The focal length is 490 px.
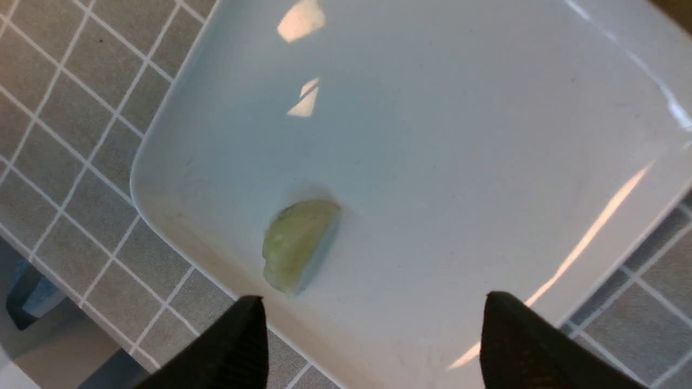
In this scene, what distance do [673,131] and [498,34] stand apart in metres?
0.095

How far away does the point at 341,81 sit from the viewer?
264mm

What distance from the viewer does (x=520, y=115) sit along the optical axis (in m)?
0.247

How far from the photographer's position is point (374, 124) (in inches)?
10.41

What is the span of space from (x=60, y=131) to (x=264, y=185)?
0.459 feet

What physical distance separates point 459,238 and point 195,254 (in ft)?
0.519

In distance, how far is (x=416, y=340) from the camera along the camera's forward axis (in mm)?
282

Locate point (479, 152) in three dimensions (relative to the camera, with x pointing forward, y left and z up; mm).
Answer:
(255, -64, 27)

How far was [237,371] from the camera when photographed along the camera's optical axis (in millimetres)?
94

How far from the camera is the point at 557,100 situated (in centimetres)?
24.2

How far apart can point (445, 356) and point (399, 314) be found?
35 mm

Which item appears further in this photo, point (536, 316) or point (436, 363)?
point (436, 363)

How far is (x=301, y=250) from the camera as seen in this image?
0.931 ft

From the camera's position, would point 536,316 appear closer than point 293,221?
Yes

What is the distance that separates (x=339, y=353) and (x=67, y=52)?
24.6cm

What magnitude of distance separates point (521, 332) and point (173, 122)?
253 mm

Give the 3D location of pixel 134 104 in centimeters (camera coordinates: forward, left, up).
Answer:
(29.5, 13.3, 6.0)

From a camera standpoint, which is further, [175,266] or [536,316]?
[175,266]

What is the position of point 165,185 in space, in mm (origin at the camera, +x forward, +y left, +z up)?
(299, 116, 11)

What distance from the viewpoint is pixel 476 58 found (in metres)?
0.246

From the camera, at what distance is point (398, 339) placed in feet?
0.933
